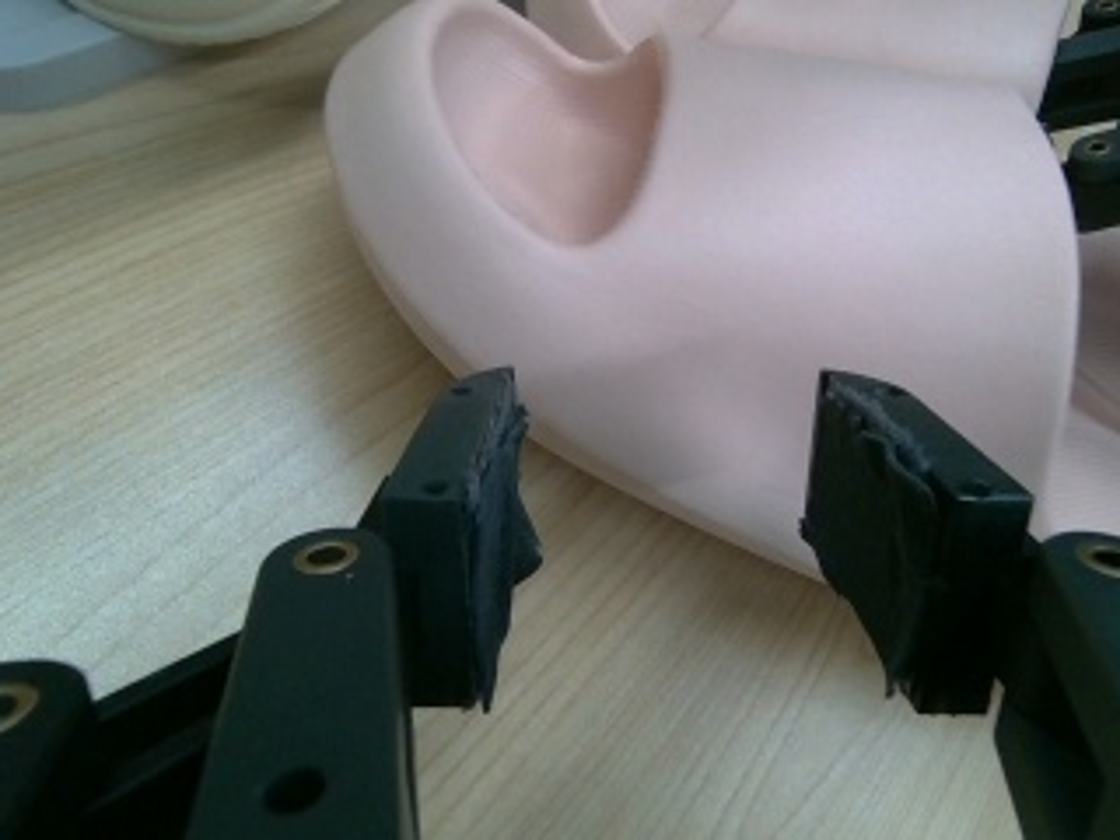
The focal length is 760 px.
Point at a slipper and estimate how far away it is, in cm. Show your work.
Pixel: (687, 222)
Endpoints: (357, 240), (1072, 358)
Size in the image = sqrt((1072 - 357)^2 + (358 - 240)^2) = 725 px
Physical size ≈ 13.9 cm
Distance = focal length * physical size / size in the image = 760 * 13.9 / 725 = 14.6 cm
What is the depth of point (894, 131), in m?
0.149
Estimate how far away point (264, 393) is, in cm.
16.0
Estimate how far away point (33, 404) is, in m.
0.142
